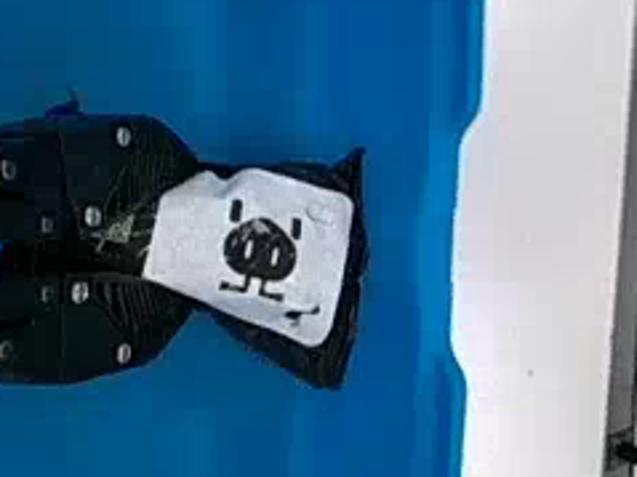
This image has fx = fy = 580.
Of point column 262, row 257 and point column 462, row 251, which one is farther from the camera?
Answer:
Point column 462, row 251.
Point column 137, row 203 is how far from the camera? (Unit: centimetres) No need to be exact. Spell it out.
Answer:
Seventeen centimetres.
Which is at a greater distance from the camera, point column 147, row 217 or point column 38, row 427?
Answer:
Point column 38, row 427.
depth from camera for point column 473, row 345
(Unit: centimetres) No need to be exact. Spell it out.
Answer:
Twenty-eight centimetres.
